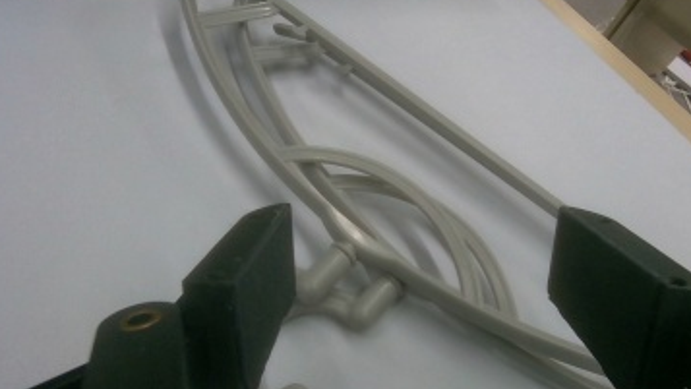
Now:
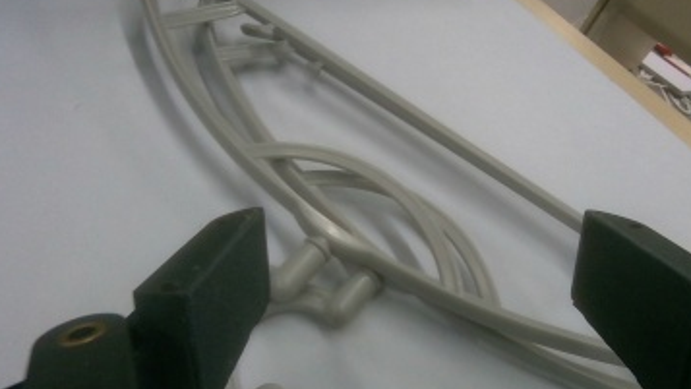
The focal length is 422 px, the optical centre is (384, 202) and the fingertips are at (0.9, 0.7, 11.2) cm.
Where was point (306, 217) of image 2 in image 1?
[333, 222]
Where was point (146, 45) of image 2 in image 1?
[181, 42]
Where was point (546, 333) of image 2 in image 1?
[553, 346]
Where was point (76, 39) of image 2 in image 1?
[116, 34]
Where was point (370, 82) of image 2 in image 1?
[397, 86]
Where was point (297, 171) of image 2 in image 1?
[325, 175]
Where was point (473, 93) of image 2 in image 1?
[495, 100]
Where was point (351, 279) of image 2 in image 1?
[374, 285]
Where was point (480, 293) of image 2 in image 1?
[499, 306]
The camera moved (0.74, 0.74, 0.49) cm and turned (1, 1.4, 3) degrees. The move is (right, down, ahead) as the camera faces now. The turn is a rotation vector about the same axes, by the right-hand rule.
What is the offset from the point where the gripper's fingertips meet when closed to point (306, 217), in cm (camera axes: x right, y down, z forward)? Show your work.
Match in image 1: (333, 222)
Lens distortion: small
With the camera's turn undone = (333, 222) rotated by (-1, -1.4, -3) degrees = (324, 232)
Shift in x = 324 - 306 = 18 px
Pixels from centre = 324 - 384 = -60 px
Depth = (focal length * move right - pixels from centre * move ahead) / shift = (422 * 0.74 - (-60) * 0.49) / 18 = (312.28 - (-29.4)) / 18 = 341.68 / 18 = 19.0 cm
Right of the camera = (x - centre x) * depth / focal length = (306 - 384) * 19.0 / 422 = -3.5 cm
Down from the camera = (y - centre y) * depth / focal length = (217 - 202) * 19.0 / 422 = 0.7 cm
Offset = (right, down, depth) - fingertips = (-3.5, 0.7, 19.0) - (0.9, 0.7, 11.2) = (-4.4, 0.0, 7.8) cm
Is that point where the fingertips would close? no
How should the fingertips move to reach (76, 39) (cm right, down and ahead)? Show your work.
Match in image 1: (116, 34)
Lens distortion: small
With the camera's turn undone = (116, 34) rotated by (-1, -1.4, -3) degrees = (95, 54)
Shift in x = 95 - 76 = 19 px
Pixels from centre = 95 - 384 = -289 px
Depth = (focal length * move right - pixels from centre * move ahead) / shift = (422 * 0.74 - (-289) * 0.49) / 19 = (312.28 - (-141.61)) / 19 = 453.89 / 19 = 23.9 cm
Right of the camera ≈ -17.6 cm
Down from the camera ≈ -9.4 cm
Offset = (right, down, depth) - fingertips = (-17.6, -9.4, 23.9) - (0.9, 0.7, 11.2) = (-18.5, -10.1, 12.7) cm
Is that point where the fingertips would close? no
